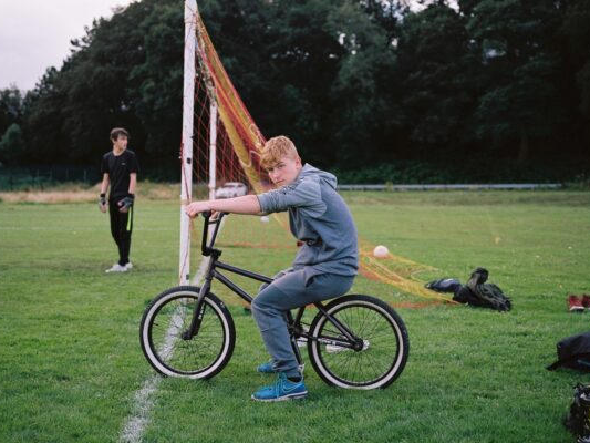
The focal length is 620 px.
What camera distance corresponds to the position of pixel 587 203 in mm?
29996

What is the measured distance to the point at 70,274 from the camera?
977 cm

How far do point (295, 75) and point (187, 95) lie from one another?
56.5 m

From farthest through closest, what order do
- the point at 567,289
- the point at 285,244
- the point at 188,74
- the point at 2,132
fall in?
the point at 2,132, the point at 285,244, the point at 567,289, the point at 188,74

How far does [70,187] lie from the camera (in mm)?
44521

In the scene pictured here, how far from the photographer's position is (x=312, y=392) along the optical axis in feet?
14.9

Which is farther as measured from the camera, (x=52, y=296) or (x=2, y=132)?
(x=2, y=132)

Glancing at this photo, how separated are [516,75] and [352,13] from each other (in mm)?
15924

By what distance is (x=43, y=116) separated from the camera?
61654 millimetres

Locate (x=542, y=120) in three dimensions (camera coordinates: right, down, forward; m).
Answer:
(20.38, -8.33, 51.59)

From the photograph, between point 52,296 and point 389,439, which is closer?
point 389,439

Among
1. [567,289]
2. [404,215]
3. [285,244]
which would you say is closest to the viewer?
[567,289]

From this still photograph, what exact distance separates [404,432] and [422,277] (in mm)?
6005

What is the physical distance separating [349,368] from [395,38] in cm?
6721

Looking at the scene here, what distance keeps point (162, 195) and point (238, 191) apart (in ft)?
25.5

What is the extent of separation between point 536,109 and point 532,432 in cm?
5226

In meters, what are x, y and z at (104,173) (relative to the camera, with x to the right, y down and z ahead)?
(-2.99, -0.76, 9.72)

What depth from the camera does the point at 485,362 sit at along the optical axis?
5.29 metres

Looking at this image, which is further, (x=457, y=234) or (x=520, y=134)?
(x=520, y=134)

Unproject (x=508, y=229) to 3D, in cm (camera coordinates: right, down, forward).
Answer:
(626, 24, 1838)

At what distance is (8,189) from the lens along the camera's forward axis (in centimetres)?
4322

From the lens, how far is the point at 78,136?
5825 cm

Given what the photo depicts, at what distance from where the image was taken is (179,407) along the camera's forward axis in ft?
13.7
